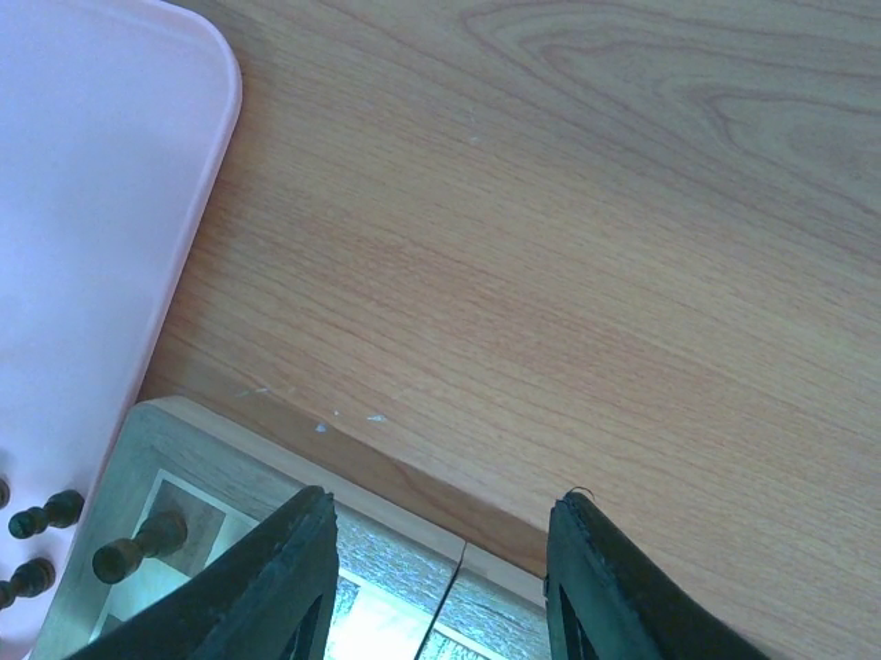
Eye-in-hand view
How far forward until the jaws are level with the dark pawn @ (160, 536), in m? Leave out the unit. 0.073
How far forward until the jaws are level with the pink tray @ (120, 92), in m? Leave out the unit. 0.185
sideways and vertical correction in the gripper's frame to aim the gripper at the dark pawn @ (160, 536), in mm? 107 left / 85 down
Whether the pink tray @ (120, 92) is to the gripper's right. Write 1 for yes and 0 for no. 0
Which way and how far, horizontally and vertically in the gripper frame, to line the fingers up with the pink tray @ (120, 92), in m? 0.147 left / 0.064 up
